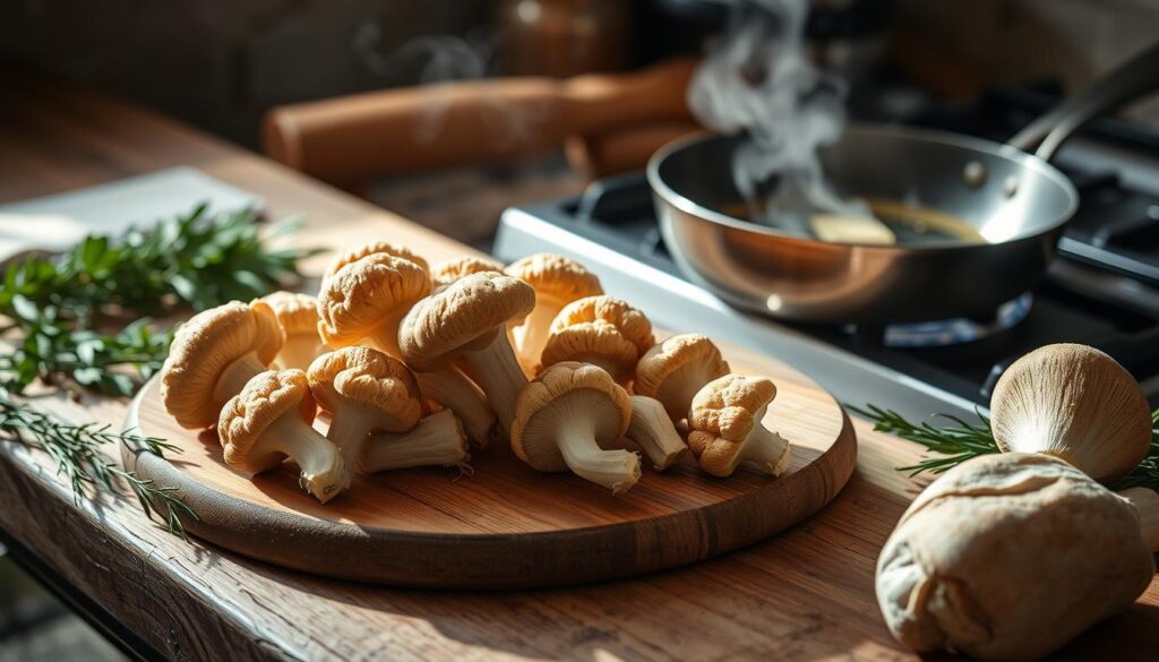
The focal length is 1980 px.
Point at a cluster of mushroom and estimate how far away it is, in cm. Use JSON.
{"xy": [463, 377], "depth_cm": 87.4}
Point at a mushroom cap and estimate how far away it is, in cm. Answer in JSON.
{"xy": [1072, 411], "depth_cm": 81.2}
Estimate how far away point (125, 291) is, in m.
1.104
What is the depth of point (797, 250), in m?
0.970
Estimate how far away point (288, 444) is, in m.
0.841
